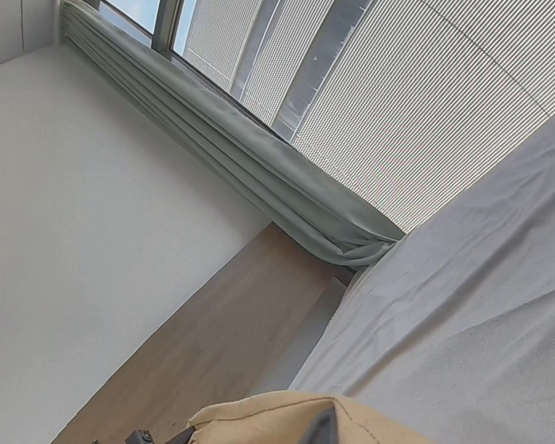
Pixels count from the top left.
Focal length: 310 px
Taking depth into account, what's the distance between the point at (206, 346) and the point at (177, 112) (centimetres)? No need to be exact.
107 cm.
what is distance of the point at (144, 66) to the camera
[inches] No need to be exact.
57 in.
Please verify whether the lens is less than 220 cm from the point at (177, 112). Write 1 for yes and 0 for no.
1
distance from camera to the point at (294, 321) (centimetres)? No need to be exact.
120 cm.
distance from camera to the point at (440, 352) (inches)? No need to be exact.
16 in.
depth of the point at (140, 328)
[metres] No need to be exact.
1.07 m.
